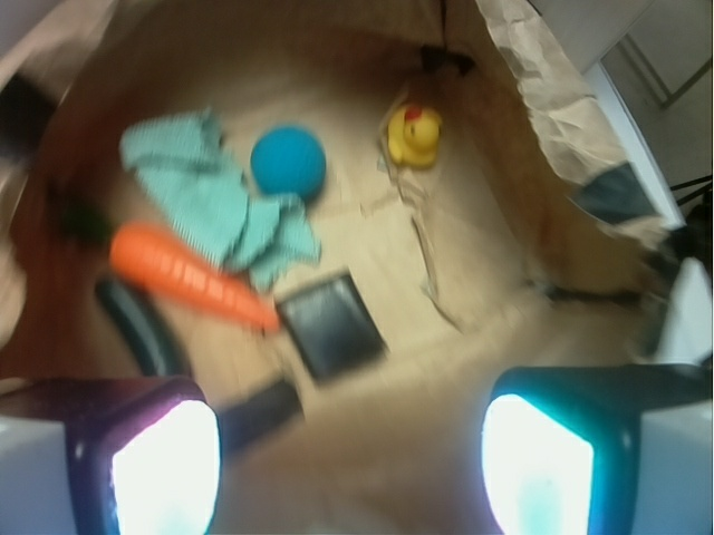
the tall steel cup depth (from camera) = not in the image
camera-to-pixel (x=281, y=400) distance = 7.5 inches
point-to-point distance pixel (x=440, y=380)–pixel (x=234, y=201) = 5.8 inches
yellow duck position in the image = (x=412, y=134)
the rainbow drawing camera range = can't see any rainbow drawing
